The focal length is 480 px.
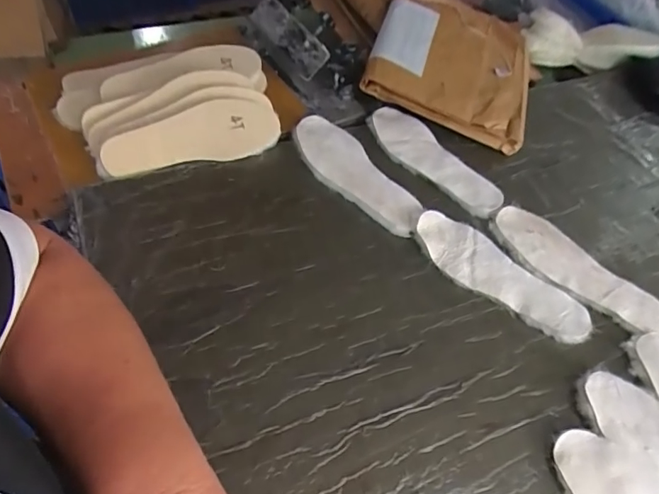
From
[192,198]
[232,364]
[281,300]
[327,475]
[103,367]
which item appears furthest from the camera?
[192,198]

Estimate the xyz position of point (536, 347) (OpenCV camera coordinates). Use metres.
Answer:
(0.265, 0.128, 0.615)

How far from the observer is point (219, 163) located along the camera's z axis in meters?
0.730

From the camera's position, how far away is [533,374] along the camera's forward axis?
0.593m

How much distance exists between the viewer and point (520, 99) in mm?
862

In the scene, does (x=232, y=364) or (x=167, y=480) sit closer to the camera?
(x=167, y=480)

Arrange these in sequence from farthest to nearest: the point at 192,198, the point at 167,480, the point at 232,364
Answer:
the point at 192,198
the point at 232,364
the point at 167,480

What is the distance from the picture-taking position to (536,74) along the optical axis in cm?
100.4

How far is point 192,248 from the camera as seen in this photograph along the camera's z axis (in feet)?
2.097

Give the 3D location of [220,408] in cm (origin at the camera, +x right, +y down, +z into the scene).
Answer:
(-12.1, 17.8, 52.9)

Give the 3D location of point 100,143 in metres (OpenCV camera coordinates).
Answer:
(-0.333, -0.151, 0.697)

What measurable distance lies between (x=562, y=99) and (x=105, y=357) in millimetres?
934

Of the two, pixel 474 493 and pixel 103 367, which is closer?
pixel 103 367

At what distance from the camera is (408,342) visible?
0.601m

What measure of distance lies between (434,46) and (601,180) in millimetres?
377

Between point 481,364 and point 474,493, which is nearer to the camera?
point 474,493

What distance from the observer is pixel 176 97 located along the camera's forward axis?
29.19 inches

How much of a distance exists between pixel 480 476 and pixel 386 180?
0.423 metres

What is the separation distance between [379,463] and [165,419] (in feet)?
1.045

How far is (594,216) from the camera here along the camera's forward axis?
76.1cm

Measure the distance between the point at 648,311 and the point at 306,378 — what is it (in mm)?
463

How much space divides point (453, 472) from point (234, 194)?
0.460 meters

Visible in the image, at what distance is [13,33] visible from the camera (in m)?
0.892
